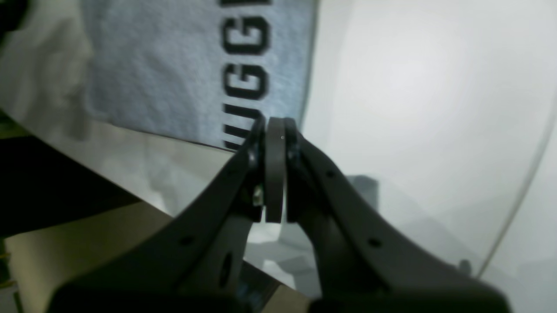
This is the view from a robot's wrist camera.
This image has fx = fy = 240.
Q1. Based on this photo, what's the distance between point column 454, row 51 and point column 129, row 120, in inches? Answer in a sentence.
A1. As the crow flies, point column 454, row 51 to point column 129, row 120 is 11.3 inches.

Q2. Pick the farther one: point column 169, row 31 or point column 19, row 66. Answer in a sentence.
A2. Of point column 169, row 31 and point column 19, row 66, the one with the larger depth is point column 19, row 66.

Q3. Who's closer to the camera, point column 38, row 15 or point column 454, row 51? Answer in a sentence.
A3. Of point column 454, row 51 and point column 38, row 15, the one nearer the lens is point column 454, row 51.

Q4. Determine whether point column 323, row 125 is positioned farther from the camera than point column 129, row 120.
A4. no

Q5. What distance is point column 545, row 248 from the camera at, in inches? Answer in a sentence.
A5. From where the picture was taken, point column 545, row 248 is about 5.3 inches away.

